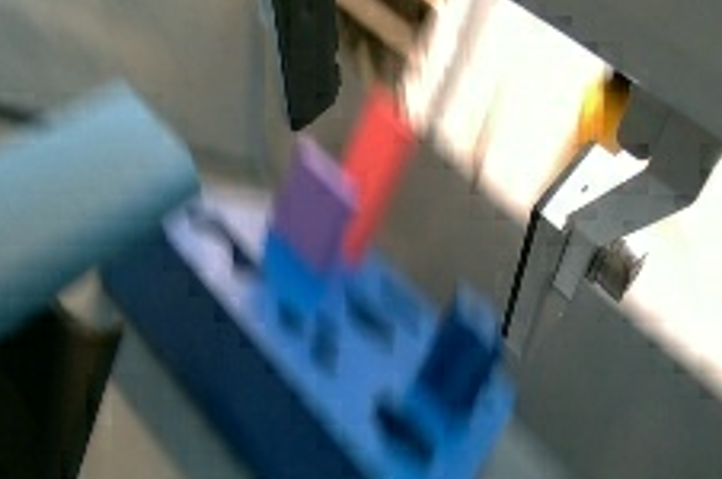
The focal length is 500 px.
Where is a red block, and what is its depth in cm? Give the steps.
Location: (378, 158)
Opposite edges: (342, 165), (395, 188)
Span in pixels = sqrt((395 - 342)^2 + (188 - 165)^2) = 58 px
Actual span ≈ 4.7 cm
Depth = focal length * actual span / span in pixels = 500 * 4.7 / 58 = 40.5 cm
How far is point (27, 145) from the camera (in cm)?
18.1
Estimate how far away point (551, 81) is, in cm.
62.0
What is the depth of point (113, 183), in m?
0.18
